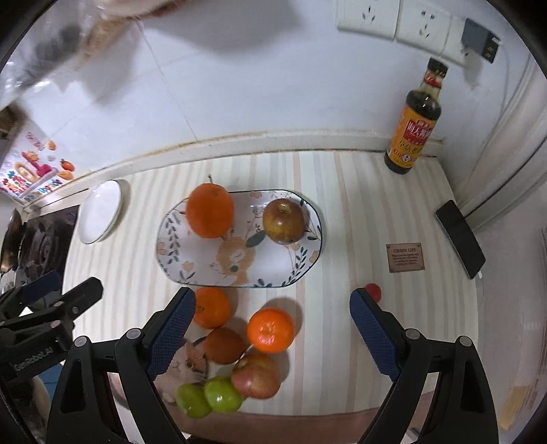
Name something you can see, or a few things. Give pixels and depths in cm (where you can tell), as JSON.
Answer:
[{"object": "red apple", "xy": [256, 376], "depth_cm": 21.5}, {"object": "brownish apple", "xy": [283, 221], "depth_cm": 28.3}, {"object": "empty white plate", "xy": [101, 212], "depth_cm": 41.0}, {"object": "sauce bottle", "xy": [412, 130], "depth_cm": 26.0}, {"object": "phone", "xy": [460, 239]}, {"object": "patterned oval plate", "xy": [191, 246], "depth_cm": 34.5}]

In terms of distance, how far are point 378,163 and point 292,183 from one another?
188 millimetres

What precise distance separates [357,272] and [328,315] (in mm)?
81

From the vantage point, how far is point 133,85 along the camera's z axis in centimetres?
23.5

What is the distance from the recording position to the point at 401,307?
0.275 metres

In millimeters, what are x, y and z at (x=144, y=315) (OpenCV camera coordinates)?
(-232, 151, 314)

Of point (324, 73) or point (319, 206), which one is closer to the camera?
point (324, 73)

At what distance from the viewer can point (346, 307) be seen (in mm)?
289

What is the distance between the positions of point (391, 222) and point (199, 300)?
1.093ft

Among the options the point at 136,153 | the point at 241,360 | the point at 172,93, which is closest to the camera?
the point at 241,360

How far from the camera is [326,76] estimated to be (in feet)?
0.835

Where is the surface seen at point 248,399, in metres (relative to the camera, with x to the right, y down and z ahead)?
(-0.036, 0.257, 0.248)

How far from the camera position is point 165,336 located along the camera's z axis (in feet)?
0.240

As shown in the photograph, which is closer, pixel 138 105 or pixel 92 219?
pixel 138 105

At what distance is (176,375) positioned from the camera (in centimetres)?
26.9

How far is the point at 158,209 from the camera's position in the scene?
394 millimetres

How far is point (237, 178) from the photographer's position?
0.397m

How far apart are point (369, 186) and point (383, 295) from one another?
0.197 metres
